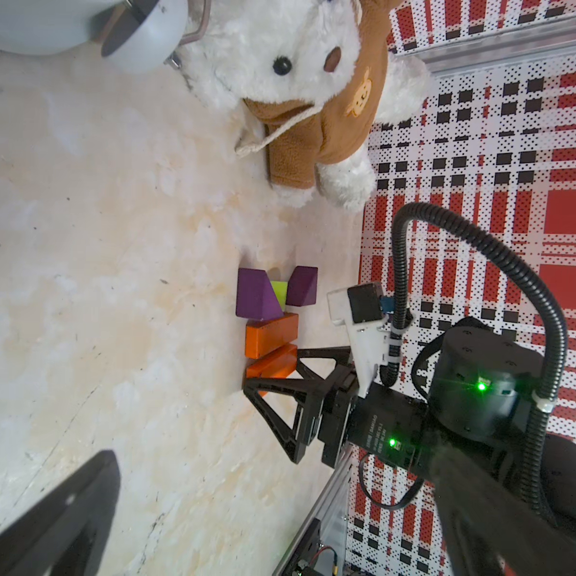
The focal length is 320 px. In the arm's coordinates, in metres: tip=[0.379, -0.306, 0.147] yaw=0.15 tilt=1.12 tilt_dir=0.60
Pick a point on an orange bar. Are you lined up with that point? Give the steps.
Orange bar: pixel (268, 334)
Going straight down, the gripper lands at: (38, 388)
Gap right in the image ≈ 0.197 m
Gap up in the image ≈ -0.012 m, ignoring height (the point only appears above the landing spot because of the viewpoint)
Image right, in the arm's axes = (cos(yaw), sin(yaw)) = (cos(0.15), sin(0.15)) = (0.989, 0.149)
Image up, in the arm's axes = (-sin(yaw), cos(yaw)) = (-0.149, 0.989)
Move = gap right × image right + gap up × image up = 0.197 × (0.989, 0.149) + (-0.012) × (-0.149, 0.989) = (0.197, 0.017) m
Target = tip + move = (0.379, -0.306) + (0.197, 0.017) = (0.576, -0.289) m
Length of the move = √(0.197² + 0.017²) = 0.198 m
Lined up (within 0.02 m)? 0.198 ≥ 0.02, so no
